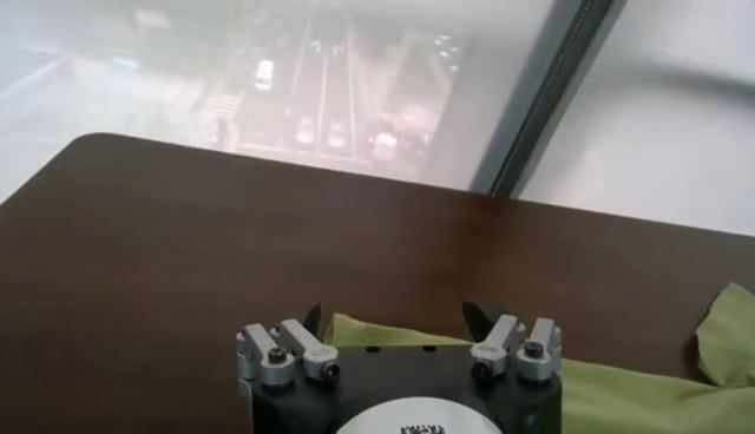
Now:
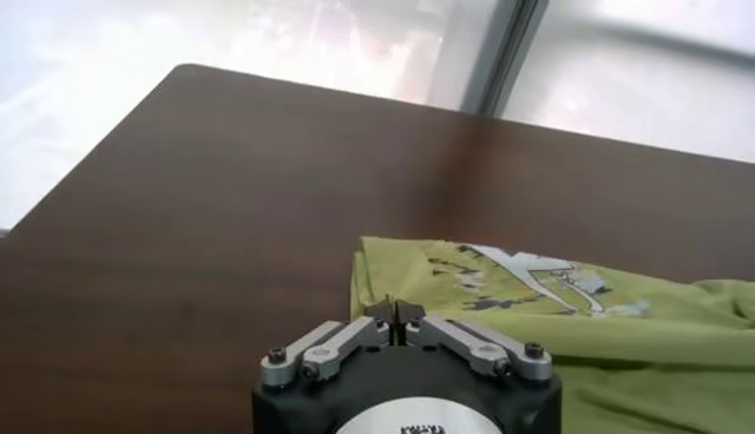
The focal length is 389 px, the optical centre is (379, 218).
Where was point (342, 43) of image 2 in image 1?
[317, 109]
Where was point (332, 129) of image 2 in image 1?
[290, 293]
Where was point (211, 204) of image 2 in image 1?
out of view
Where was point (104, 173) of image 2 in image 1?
out of view
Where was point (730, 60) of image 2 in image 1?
out of view
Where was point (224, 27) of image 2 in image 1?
[151, 89]
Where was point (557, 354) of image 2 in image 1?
out of view
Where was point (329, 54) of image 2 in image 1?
[300, 124]
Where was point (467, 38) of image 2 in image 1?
[485, 104]
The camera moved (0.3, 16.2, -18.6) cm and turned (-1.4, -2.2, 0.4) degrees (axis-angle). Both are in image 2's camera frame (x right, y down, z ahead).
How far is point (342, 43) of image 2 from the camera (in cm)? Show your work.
In image 1: (317, 109)
Lens distortion: small
Without the rotation = (317, 109) rotated by (1.4, 2.2, -0.4) degrees = (331, 100)
Shift in y = 100 - 43 = 57 px
Pixels from centre = 100 - 218 = -118 px
Depth = (focal length · move down - pixels from centre · move ahead) / shift = (389 · 16.2 - (-118) · (-18.6)) / 57 = (6301.8 - 2194.8) / 57 = 4107 / 57 = 72.1 cm
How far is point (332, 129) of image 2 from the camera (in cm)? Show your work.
In image 1: (290, 293)
Lens distortion: small
Without the rotation = (290, 293) rotated by (1.4, 2.2, -0.4) degrees = (306, 283)
Shift in y = 283 - 129 = 154 px
Pixels from centre = 283 - 218 = 65 px
Depth = (focal length · move down - pixels from centre · move ahead) / shift = (389 · 16.2 - 65 · (-18.6)) / 154 = (6301.8 - (-1209)) / 154 = 7510.8 / 154 = 48.8 cm
